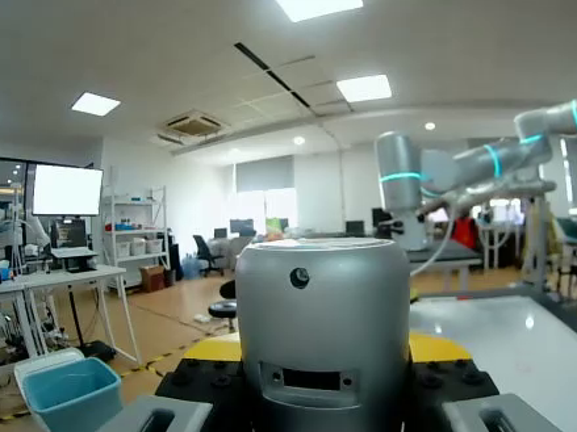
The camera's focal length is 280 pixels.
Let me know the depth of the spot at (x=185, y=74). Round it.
Approximately 262cm

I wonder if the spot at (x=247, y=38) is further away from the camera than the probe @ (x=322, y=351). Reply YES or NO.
YES

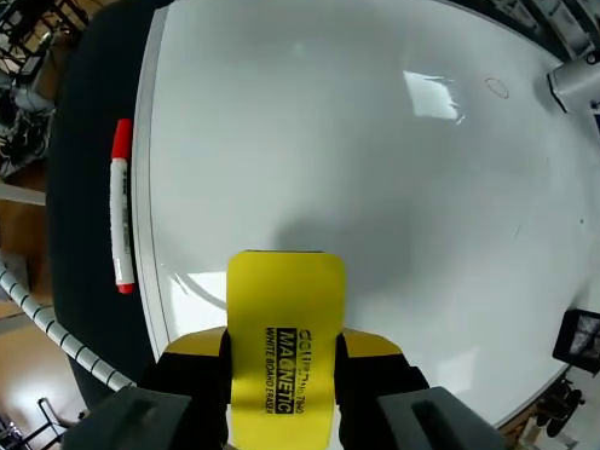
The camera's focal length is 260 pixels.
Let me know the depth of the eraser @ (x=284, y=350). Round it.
Approximately 9cm

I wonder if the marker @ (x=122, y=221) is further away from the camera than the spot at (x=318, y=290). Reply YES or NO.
YES

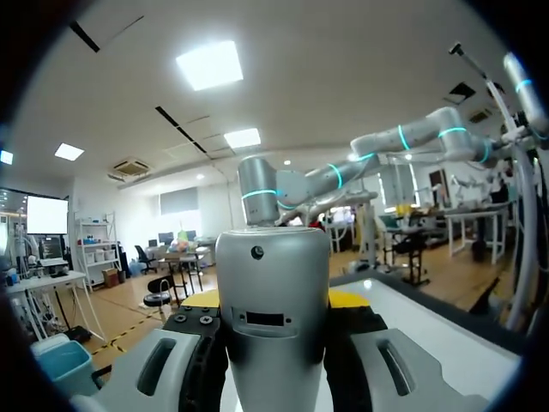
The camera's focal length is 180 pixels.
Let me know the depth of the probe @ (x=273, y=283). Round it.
Approximately 6cm

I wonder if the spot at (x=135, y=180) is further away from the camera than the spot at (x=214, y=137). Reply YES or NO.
YES

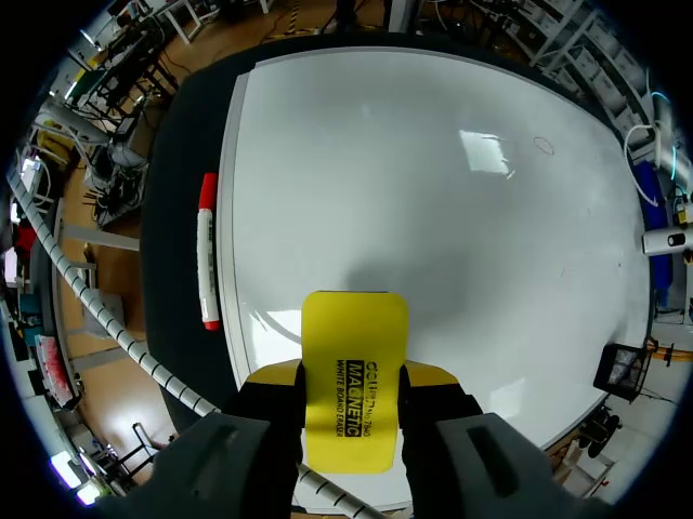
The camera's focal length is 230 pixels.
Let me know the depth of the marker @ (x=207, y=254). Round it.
Approximately 17cm

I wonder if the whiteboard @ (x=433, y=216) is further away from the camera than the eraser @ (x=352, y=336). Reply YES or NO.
YES

